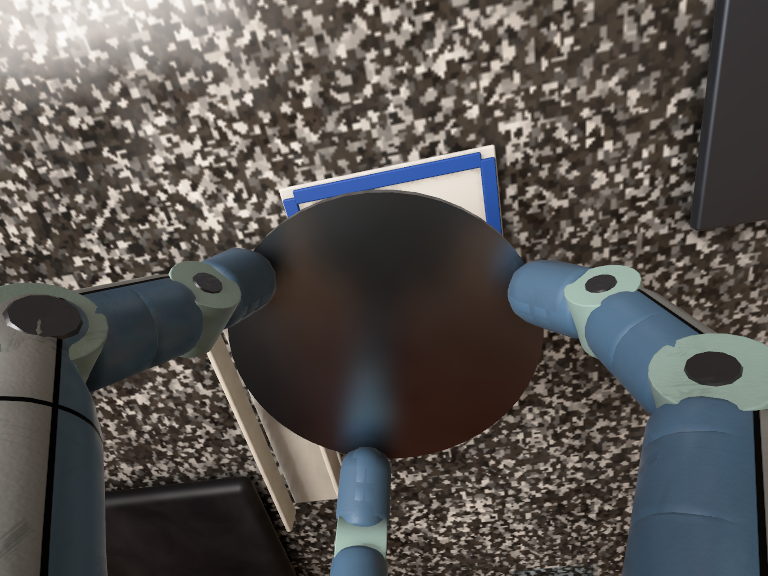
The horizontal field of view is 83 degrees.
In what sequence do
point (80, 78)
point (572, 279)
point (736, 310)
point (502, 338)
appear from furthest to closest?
point (736, 310) > point (80, 78) > point (502, 338) > point (572, 279)

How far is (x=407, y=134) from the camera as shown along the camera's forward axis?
22.8cm

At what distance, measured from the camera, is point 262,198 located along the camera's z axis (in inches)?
9.69

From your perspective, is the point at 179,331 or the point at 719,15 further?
the point at 719,15

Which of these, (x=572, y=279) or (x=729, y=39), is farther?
(x=729, y=39)

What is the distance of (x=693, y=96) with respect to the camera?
0.707ft

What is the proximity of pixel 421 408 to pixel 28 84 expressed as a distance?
25.7 centimetres

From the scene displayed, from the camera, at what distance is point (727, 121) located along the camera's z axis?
0.209 metres

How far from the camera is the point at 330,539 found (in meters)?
0.381

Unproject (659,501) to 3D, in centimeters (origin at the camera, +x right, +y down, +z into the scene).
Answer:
(3.5, 2.7, 5.5)

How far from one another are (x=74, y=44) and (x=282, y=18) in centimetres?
10.6

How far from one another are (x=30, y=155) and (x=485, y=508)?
0.396m

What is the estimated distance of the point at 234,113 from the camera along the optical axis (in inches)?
8.91

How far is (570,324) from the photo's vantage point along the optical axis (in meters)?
0.103

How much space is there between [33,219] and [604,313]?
30.7 centimetres

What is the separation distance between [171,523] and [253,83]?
1.123 feet

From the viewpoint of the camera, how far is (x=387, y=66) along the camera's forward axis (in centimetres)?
21.4

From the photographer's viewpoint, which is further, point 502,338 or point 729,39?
point 729,39

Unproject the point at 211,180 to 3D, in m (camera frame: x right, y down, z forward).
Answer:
(-0.097, -0.060, 0.243)

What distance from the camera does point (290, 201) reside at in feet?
0.791

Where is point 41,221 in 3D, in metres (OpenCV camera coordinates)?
(-0.204, -0.040, 0.257)

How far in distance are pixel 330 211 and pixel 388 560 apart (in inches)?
15.06

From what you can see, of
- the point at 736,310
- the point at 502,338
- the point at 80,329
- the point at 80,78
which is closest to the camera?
the point at 80,329
